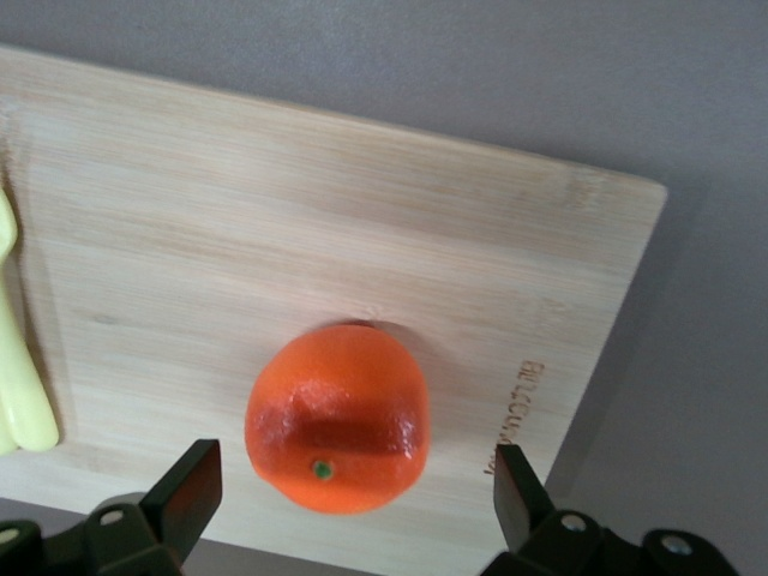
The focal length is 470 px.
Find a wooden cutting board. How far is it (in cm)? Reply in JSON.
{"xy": [204, 227], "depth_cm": 19.4}
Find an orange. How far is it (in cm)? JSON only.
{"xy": [337, 417], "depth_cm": 16.6}
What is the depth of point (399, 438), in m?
0.169
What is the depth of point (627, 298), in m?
0.207
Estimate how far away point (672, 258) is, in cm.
19.9
